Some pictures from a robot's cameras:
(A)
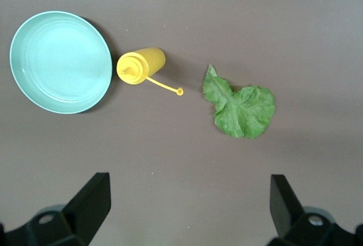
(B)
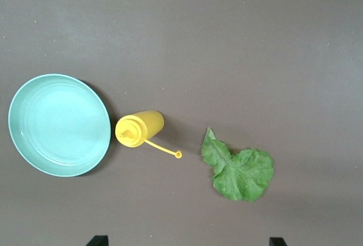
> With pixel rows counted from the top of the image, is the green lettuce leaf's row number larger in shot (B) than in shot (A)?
yes
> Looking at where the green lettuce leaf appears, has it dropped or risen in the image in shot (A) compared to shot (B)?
risen
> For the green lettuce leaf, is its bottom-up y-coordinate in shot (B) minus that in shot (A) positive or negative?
negative
